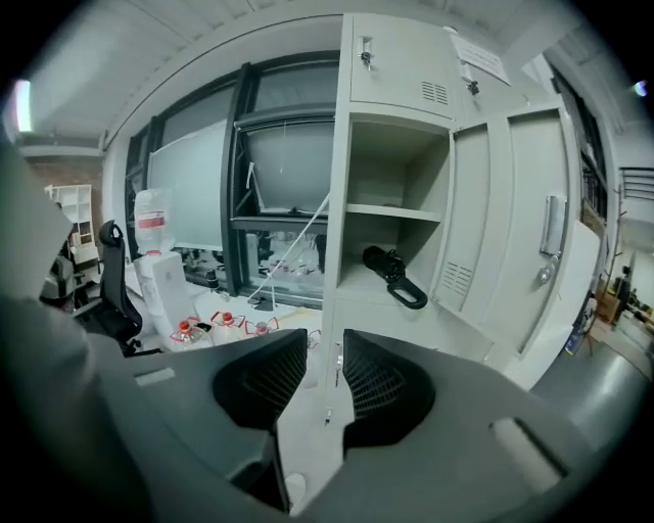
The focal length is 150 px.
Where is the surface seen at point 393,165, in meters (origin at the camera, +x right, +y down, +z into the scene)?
(0.303, -0.424, 0.618)

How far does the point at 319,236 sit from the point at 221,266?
3.494 ft

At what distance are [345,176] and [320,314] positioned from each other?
1.033 meters

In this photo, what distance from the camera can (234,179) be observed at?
105.5cm

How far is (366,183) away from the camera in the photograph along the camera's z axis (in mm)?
662

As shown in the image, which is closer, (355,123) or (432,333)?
(355,123)

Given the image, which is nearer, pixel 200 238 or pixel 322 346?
pixel 322 346

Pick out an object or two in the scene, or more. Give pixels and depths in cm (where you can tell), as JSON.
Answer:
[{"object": "open grey locker", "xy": [399, 220]}, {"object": "black folded umbrella", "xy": [394, 274], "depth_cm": 40.9}]

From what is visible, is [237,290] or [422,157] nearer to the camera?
[422,157]

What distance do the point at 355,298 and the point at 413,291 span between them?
142 millimetres

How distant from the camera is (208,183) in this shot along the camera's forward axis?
113.5 cm

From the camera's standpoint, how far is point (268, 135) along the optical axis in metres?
1.023

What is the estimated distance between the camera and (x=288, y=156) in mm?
1106

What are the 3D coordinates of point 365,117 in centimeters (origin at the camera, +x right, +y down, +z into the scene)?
(8.6, -32.2, 27.7)

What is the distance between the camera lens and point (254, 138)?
3.424ft

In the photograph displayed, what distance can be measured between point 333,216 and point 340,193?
0.052 m

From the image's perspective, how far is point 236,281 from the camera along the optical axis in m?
1.277

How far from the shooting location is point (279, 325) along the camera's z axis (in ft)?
3.251
